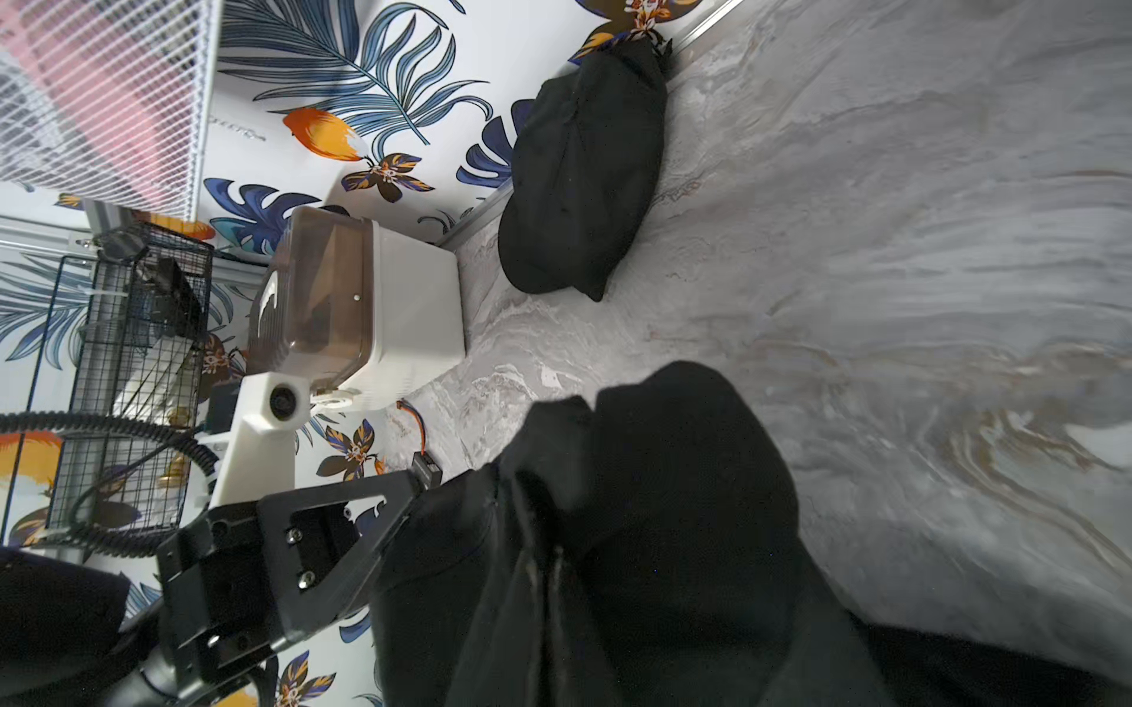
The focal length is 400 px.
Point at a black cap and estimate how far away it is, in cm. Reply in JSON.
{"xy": [591, 138], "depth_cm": 32.0}
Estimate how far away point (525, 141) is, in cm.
35.6
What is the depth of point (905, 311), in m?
0.226
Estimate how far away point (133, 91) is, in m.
0.229
